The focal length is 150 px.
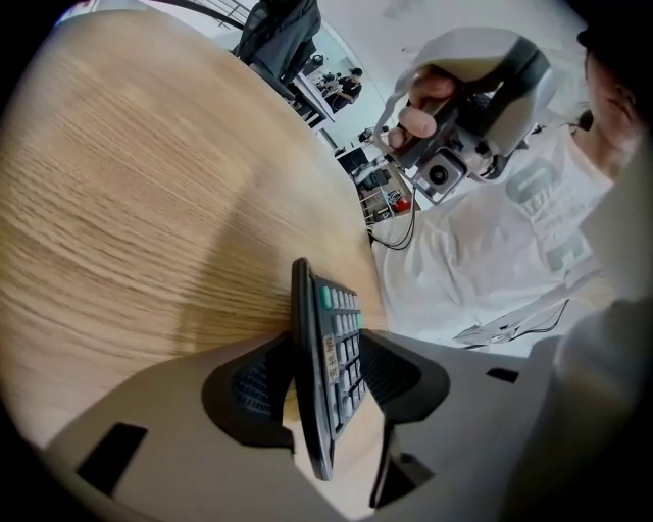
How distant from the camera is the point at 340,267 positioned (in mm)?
232

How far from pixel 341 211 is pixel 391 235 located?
173 millimetres

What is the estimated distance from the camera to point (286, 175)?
0.190 m

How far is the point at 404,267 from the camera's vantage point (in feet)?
1.153

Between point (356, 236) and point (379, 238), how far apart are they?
0.355 ft

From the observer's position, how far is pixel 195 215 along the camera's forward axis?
0.083 metres

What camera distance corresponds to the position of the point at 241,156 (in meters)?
0.131

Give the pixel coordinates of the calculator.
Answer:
[330,347]

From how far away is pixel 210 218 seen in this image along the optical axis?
9.2cm

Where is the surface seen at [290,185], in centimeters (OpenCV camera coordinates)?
(-4.6, -9.8, 19.1)

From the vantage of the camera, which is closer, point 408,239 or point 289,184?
point 289,184

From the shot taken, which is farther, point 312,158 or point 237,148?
point 312,158

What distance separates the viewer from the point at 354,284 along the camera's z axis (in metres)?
0.253

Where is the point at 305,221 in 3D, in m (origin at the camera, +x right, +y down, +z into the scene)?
(-0.025, -0.048, 0.193)

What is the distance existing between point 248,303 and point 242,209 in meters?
0.077

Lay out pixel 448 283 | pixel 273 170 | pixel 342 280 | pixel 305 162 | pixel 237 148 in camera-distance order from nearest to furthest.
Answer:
pixel 237 148 → pixel 273 170 → pixel 342 280 → pixel 305 162 → pixel 448 283

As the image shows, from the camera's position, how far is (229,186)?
111mm
